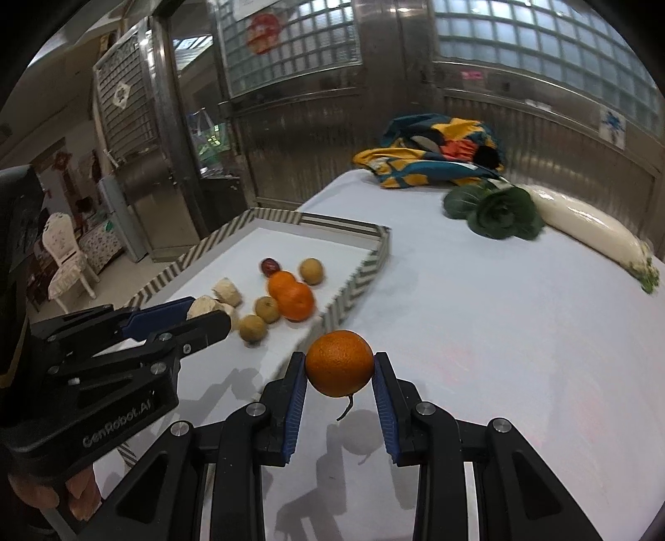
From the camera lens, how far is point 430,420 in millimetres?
70

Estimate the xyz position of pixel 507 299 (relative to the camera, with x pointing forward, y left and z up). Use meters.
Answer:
(0.223, -0.179, -0.003)

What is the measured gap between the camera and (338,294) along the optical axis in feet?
0.665

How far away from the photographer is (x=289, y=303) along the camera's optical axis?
8.60 inches

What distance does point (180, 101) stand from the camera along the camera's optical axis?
1132 millimetres

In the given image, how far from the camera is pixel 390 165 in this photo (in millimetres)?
441

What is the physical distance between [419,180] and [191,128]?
1.729 m

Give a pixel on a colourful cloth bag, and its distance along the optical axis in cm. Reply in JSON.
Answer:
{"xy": [437, 156], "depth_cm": 41.3}

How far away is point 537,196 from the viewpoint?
0.306m

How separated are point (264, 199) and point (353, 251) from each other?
947mm

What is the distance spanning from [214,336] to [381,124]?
689mm

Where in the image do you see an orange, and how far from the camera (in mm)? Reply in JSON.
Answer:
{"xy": [339, 362], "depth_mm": 107}

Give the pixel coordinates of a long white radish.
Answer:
(582, 229)

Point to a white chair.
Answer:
(62, 258)

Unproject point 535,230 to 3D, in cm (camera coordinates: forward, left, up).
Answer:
(28.8, -30.1, 9.8)

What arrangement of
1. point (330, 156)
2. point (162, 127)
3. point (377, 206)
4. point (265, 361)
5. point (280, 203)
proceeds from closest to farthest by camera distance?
point (265, 361)
point (377, 206)
point (330, 156)
point (280, 203)
point (162, 127)

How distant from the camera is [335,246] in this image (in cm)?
31.5

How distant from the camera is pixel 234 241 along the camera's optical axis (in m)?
0.350

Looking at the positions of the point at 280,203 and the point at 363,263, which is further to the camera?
the point at 280,203

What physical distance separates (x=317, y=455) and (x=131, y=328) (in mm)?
143

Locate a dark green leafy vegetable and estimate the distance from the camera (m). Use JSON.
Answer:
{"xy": [499, 212], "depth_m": 0.314}

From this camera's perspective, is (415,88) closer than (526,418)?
No
